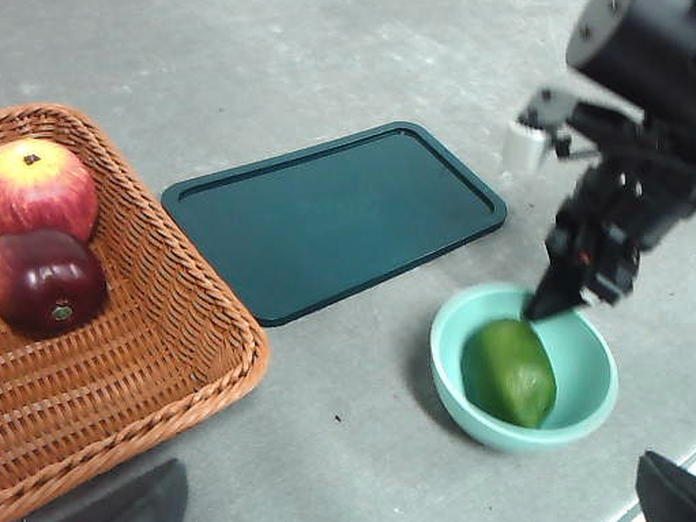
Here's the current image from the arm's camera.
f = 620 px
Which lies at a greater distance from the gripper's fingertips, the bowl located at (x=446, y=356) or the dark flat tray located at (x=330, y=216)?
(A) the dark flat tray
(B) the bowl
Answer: A
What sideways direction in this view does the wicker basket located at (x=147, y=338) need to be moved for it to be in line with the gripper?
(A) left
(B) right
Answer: B
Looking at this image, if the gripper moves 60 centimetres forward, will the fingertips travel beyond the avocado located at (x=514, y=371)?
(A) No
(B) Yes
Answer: B
